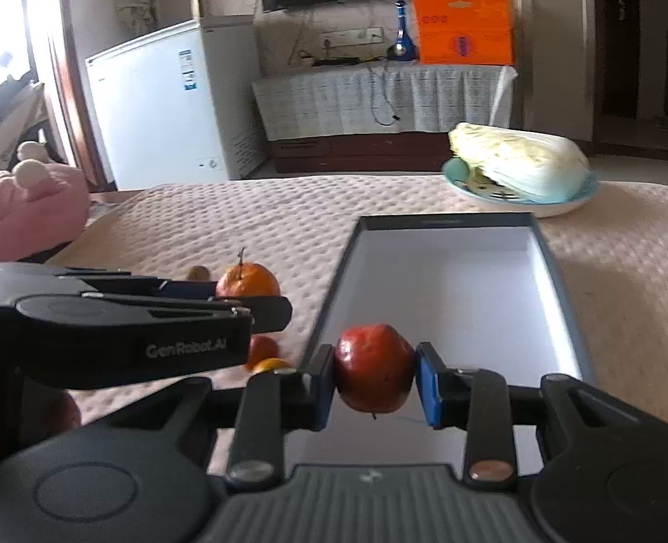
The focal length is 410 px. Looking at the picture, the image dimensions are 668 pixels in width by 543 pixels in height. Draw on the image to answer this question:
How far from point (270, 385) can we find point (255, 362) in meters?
0.203

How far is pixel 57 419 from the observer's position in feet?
0.426

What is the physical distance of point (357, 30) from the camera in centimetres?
189.8

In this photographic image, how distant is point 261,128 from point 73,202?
172.1 cm

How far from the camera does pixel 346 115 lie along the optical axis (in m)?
1.778

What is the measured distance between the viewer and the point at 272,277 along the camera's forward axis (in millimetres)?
223

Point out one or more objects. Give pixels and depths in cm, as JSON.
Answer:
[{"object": "white freezer", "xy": [163, 102], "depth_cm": 175.8}, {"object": "held orange", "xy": [247, 280], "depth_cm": 21.6}, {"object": "pink plush toy", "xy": [31, 200], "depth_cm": 48.5}, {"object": "box", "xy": [545, 257], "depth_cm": 30.9}, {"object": "red apple", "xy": [374, 374], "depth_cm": 11.9}]

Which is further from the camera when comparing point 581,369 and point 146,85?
point 146,85

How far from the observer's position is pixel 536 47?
5.297 ft

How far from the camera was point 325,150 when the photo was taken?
1.912 metres

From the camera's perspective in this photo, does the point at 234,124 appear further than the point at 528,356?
Yes

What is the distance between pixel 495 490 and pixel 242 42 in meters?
2.235

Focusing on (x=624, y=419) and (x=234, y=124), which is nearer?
(x=624, y=419)

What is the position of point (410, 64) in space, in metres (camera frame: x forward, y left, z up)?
(1.622, -0.323, 0.917)

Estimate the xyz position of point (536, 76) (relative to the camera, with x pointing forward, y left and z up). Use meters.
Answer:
(1.694, -1.000, 0.979)

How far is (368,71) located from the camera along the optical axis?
1625 millimetres

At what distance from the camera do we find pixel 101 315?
4.56 inches

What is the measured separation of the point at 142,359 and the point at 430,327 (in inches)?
9.27
